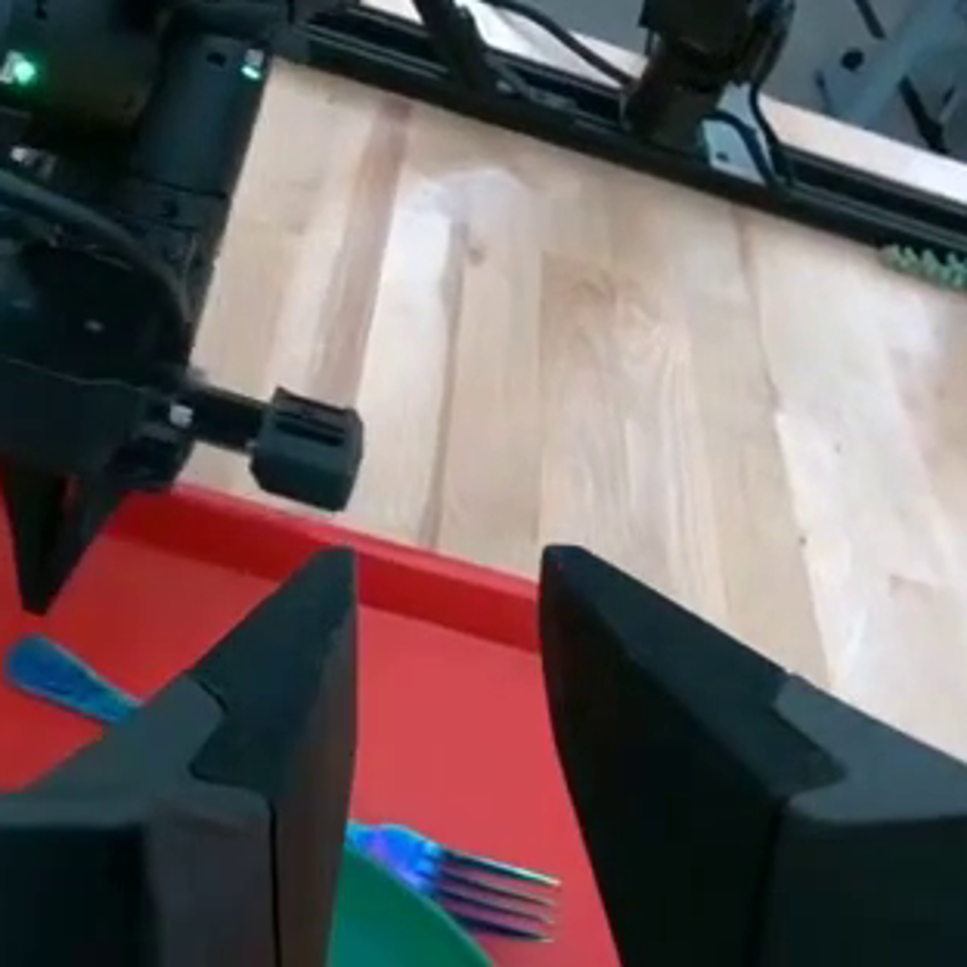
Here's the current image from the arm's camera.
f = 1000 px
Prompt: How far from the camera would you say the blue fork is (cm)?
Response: 33.8 centimetres.

